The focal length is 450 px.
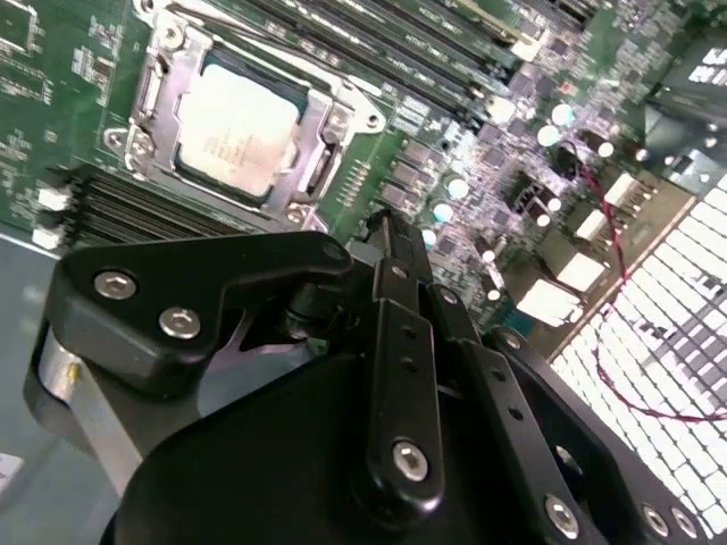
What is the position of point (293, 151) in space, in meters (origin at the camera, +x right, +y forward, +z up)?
(-0.028, 0.187, 0.049)

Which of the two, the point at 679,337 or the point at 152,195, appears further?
the point at 152,195

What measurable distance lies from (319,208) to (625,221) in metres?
0.14

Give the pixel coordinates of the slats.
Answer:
(682, 295)

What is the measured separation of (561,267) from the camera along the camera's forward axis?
0.19 m

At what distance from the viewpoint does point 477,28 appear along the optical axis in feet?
0.56

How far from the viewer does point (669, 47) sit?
0.17 metres

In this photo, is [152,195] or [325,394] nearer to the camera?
[325,394]

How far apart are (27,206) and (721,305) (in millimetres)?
288

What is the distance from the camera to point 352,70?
0.18m

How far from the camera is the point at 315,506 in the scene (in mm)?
60

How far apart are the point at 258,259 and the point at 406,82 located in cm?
11.6

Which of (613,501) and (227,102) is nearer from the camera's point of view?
(613,501)

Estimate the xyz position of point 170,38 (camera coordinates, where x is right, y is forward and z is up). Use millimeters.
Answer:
(-72, 167, 87)

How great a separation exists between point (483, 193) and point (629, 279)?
7.0 centimetres

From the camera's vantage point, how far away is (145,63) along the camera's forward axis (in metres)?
0.17

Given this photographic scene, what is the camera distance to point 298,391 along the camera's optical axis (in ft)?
0.25

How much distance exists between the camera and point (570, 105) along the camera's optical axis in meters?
0.18
